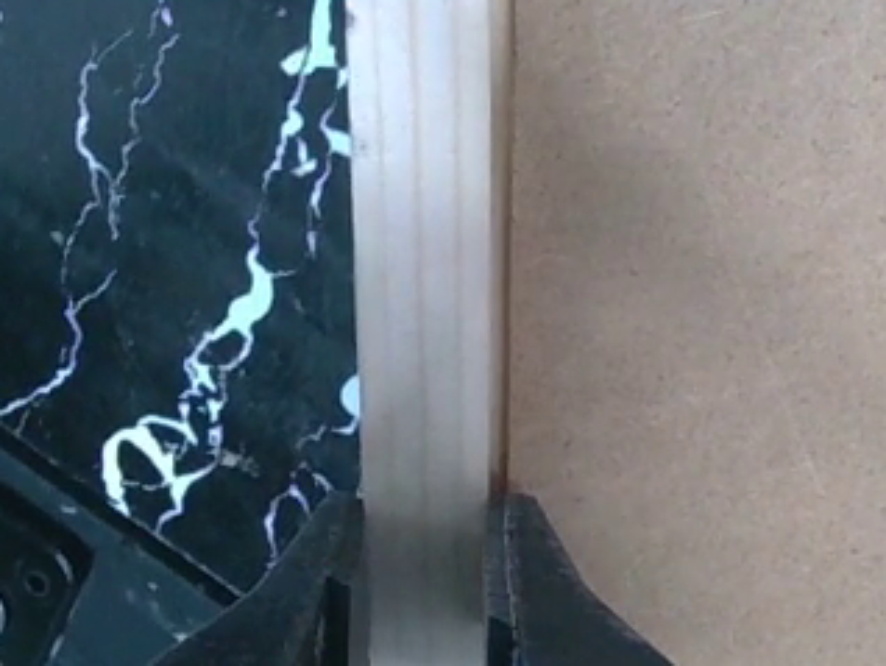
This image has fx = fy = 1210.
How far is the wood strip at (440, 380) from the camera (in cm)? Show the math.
True size ≈ 1.5 cm
Opposite edges: (363, 380), (502, 380)
Size in the image = 502 - 363 = 139 px
Distance from the camera = focal length * true size / size in the image = 1210 * 1.5 / 139 = 13.1 cm
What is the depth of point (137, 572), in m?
0.337
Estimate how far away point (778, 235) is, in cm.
22.6
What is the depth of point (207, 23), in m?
0.267
